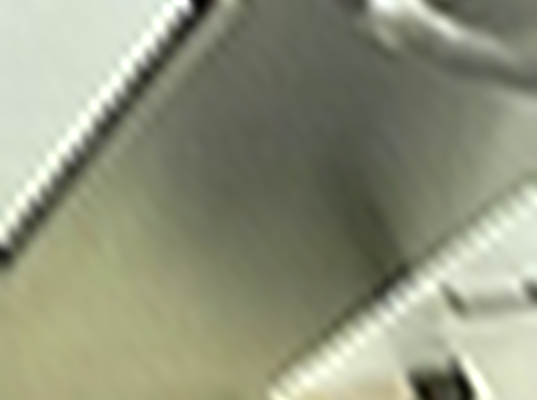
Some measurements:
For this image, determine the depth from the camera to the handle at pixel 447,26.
631 mm
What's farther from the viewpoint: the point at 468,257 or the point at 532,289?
the point at 532,289
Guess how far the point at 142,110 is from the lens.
636 mm
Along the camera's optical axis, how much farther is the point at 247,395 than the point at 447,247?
185 mm
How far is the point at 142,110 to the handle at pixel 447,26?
208 mm
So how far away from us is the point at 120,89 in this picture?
624 mm
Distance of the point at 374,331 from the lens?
1347 mm
